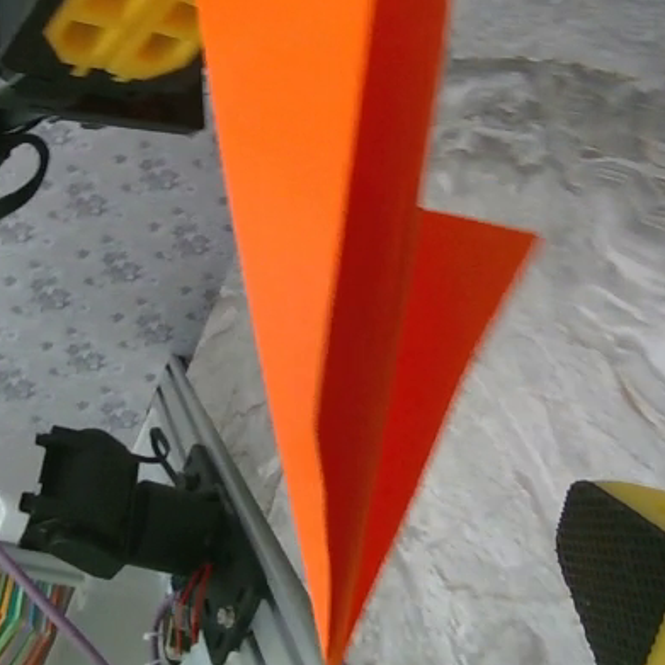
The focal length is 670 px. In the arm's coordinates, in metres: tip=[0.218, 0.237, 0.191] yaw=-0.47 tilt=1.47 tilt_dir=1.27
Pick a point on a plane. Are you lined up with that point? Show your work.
Plane: at (318, 198)
Where the gripper would land, going straight down: right of the picture
Gap right in the picture ≈ 0.032 m (as if seen from straight overhead; perspective puts the point's pixel left of the landing spot)
Gap up in the picture ≈ 0.039 m
Picture right, in the arm's axes = (cos(yaw), sin(yaw)) = (cos(-0.47), sin(-0.47)) = (0.892, -0.453)
Picture up, in the arm's axes = (-sin(yaw), cos(yaw)) = (0.453, 0.892)
Move = gap right × picture right + gap up × picture up = 0.032 × (0.892, -0.453) + 0.039 × (0.453, 0.892) = (0.046, 0.020) m
Goal = tip + move = (0.218, 0.237) + (0.046, 0.020) = (0.264, 0.257) m
Length of the move = √(0.046² + 0.020²) = 0.050 m
Lined up (within 0.02 m)? 0.050 ≥ 0.02, so no
